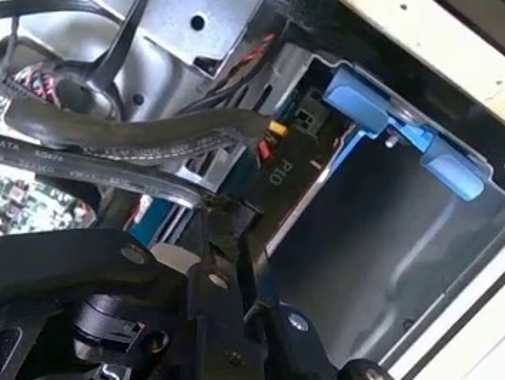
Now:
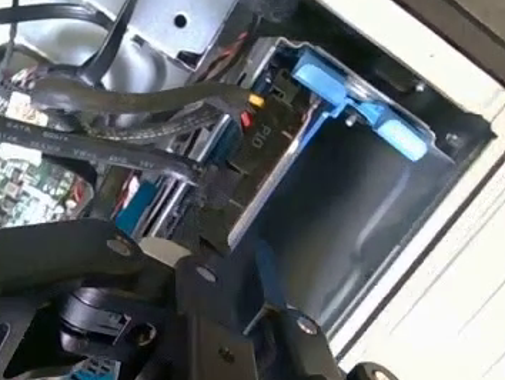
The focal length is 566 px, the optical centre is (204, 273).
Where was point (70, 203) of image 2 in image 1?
[79, 211]
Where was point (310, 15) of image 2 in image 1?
[349, 29]
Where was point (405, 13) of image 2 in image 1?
[469, 31]
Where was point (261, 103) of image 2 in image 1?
[283, 131]
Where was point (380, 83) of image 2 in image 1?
[430, 109]
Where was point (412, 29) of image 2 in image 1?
[476, 50]
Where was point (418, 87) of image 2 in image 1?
[477, 116]
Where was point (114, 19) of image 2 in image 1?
[123, 18]
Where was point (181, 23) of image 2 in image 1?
[198, 25]
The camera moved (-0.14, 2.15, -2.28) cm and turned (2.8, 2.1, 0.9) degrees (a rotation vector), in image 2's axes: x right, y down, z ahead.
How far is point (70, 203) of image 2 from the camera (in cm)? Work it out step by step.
Same point in image 1: (79, 211)
Lens distortion: small
With the camera's turn undone = (79, 211) rotated by (-2.8, -2.1, -0.9) degrees = (57, 241)
Shift in y = 241 − 203 = 38 px
Pixels from centre = 241 − 273 = -32 px
Depth = (focal length × move down − pixels from centre × move ahead) / shift = (566 × 2.15 − (-32) × (-2.28)) / 38 = (1216.9 − 72.96) / 38 = 1143.94 / 38 = 30.1 cm
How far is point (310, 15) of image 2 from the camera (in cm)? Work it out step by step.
Same point in image 1: (349, 29)
Lens distortion: small
With the camera's turn undone = (349, 29) rotated by (-2.8, -2.1, -0.9) degrees = (321, 61)
Shift in y = 61 − 15 = 46 px
Pixels from centre = 61 − 273 = -212 px
Depth = (focal length × move down − pixels from centre × move ahead) / shift = (566 × 2.15 − (-212) × (-2.28)) / 46 = (1216.9 − 483.36) / 46 = 733.54 / 46 = 15.9 cm
